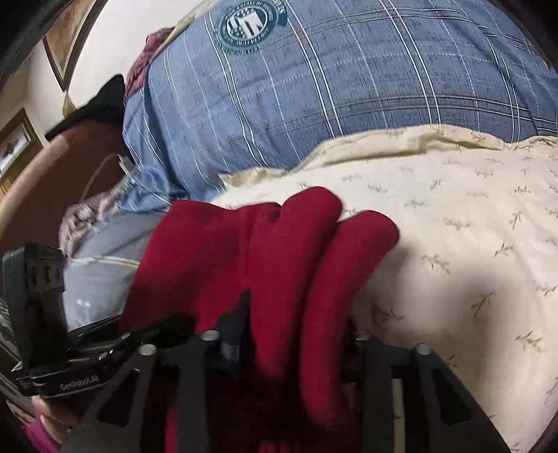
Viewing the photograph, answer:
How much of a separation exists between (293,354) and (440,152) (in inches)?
12.16

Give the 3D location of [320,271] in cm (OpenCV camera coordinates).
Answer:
(1.8, 1.7, 10.1)

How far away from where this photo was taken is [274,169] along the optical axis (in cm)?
37.8

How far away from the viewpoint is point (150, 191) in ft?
1.57

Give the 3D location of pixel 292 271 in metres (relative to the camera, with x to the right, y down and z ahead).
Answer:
(0.005, 0.017, 0.101)

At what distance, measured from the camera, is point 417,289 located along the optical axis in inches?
5.02

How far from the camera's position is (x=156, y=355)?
62mm

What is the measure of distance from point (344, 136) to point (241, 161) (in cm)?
19.9

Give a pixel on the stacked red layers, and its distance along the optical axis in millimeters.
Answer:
(314, 261), 103 millimeters

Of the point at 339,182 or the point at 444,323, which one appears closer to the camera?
the point at 444,323

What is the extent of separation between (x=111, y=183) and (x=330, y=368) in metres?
0.80

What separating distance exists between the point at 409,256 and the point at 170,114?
0.55 meters

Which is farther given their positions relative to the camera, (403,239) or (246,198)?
(246,198)

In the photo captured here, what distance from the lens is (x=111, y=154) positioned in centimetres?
52.3

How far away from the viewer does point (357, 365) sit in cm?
7.0

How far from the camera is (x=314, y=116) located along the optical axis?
0.29m

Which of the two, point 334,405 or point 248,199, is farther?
point 248,199

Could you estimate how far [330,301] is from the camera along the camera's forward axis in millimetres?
91
